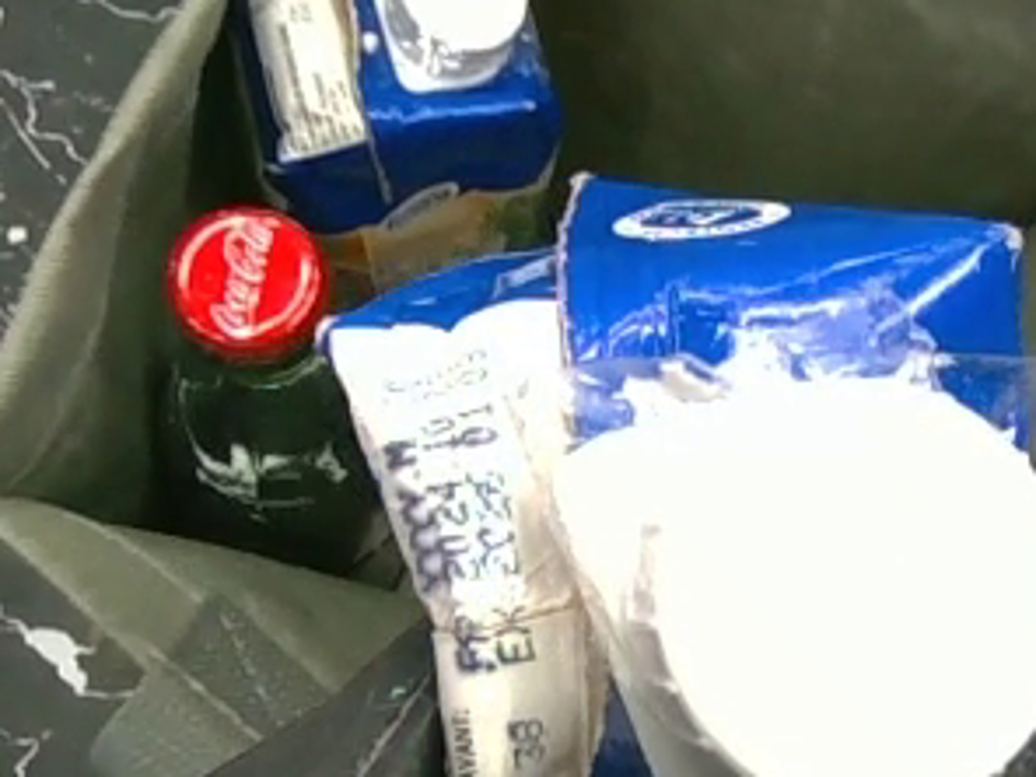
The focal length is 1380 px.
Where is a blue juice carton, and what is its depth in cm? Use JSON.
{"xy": [393, 68], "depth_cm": 30.5}
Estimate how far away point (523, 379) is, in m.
0.11
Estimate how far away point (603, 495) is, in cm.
10.1
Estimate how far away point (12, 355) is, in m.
0.22
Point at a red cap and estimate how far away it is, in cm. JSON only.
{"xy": [246, 281], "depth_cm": 23.4}
